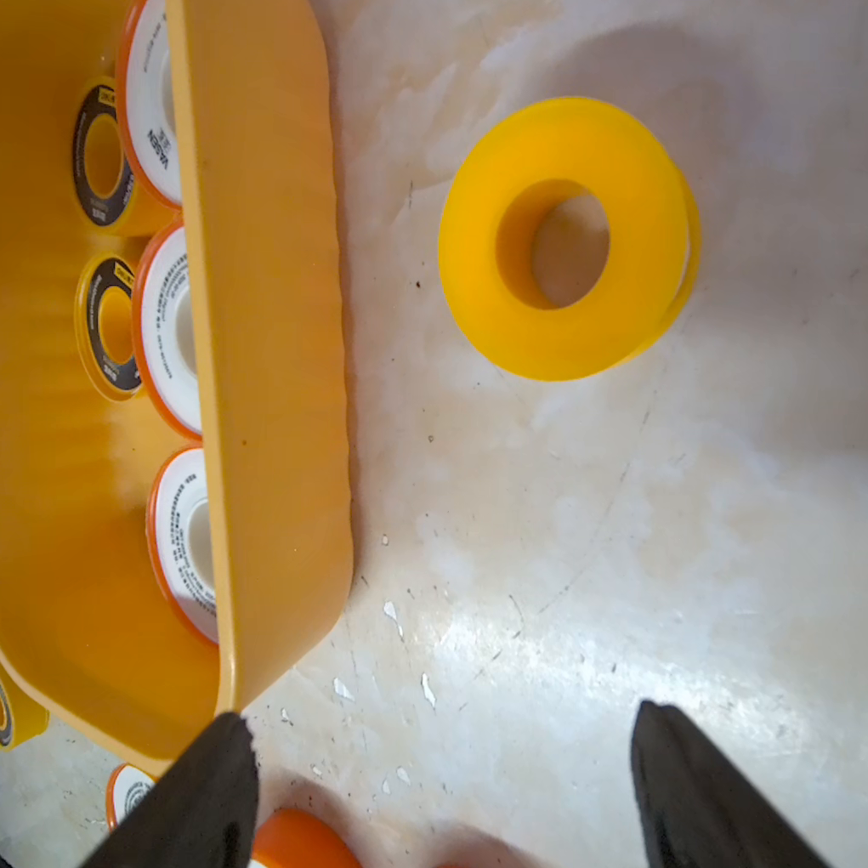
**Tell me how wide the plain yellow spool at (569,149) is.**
Side to side, the width of the plain yellow spool at (569,149) is about 59 millimeters.

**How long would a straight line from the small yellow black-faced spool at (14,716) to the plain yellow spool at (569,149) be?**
Going straight from the small yellow black-faced spool at (14,716) to the plain yellow spool at (569,149) covers 427 millimeters.

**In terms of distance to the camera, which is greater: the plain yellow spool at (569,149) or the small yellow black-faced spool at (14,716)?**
Of the plain yellow spool at (569,149) and the small yellow black-faced spool at (14,716), the camera is farther from the small yellow black-faced spool.

